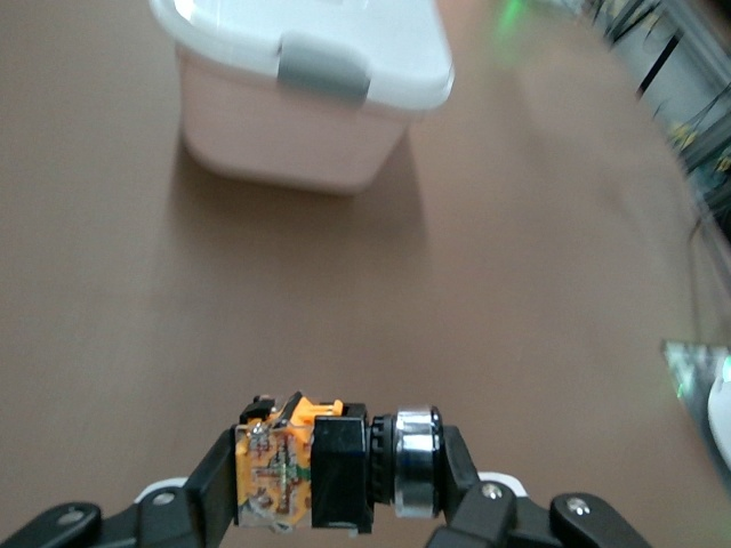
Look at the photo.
Operator: Can you tell how far the surface at (166, 375) is from the camera? Measure in cm. Leave out the unit.
Robot: 31.6
Operator: Has the surface at (334, 389) got more than 60 cm of space between it and the camera? (yes/no)
Robot: no
Operator: Give me the direct distance from the orange switch at (331, 472) to the surface at (291, 267). Measure in cm. Leave out the unit.
Robot: 27.7
Operator: What's the distance to the orange switch at (331, 472) from the camera position? Measure in cm. Leave out the unit.
Robot: 13.7
Operator: What's the straight distance from the surface at (595, 476) over to the surface at (37, 521)? Measure in cm. Leave out the unit.
Robot: 42.1
Operator: Estimate how far from the lens the surface at (291, 267) is. Measure in cm. Leave out the unit.
Robot: 39.8
